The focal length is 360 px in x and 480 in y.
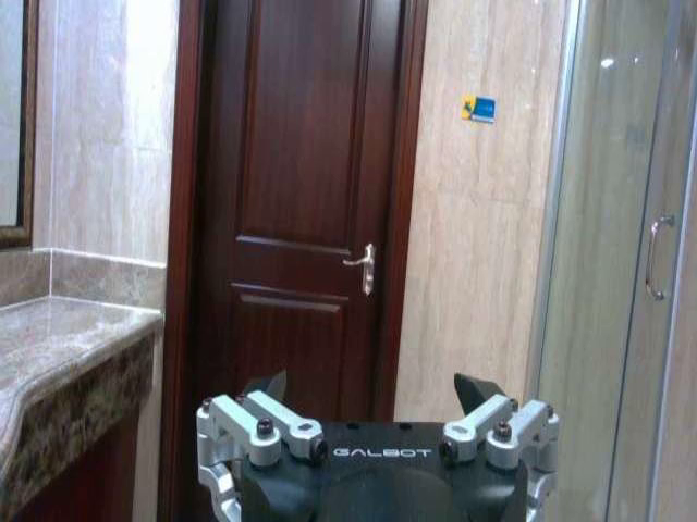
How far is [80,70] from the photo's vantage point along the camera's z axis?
3.738 feet

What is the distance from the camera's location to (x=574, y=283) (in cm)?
118.1

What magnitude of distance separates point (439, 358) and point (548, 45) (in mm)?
930

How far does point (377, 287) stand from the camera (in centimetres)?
133.6

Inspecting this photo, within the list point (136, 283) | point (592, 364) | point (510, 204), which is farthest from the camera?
point (510, 204)

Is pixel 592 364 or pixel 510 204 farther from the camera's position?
pixel 510 204

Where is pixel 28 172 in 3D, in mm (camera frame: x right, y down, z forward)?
(-947, -204, 1038)

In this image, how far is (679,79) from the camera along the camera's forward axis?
2.764 feet

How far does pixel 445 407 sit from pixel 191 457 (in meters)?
0.926

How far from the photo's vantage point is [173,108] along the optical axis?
46.08 inches

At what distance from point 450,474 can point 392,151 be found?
4.028 ft

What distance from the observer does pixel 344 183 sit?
4.335 feet

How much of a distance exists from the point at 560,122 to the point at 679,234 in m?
0.526

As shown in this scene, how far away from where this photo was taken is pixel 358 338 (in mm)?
1341

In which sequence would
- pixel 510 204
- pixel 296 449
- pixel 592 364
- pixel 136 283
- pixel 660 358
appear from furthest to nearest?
pixel 510 204
pixel 136 283
pixel 592 364
pixel 660 358
pixel 296 449

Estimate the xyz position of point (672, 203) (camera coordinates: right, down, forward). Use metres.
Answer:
(0.771, -0.111, 0.856)

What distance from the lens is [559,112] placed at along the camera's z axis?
4.150 feet

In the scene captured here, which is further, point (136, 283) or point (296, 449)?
point (136, 283)

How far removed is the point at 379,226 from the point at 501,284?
0.471 meters

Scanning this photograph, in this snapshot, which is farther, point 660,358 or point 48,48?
point 48,48

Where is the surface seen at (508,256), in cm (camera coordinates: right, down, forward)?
(56.3, -2.5, 128.8)

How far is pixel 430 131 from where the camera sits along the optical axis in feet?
4.098

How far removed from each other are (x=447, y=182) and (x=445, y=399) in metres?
0.587
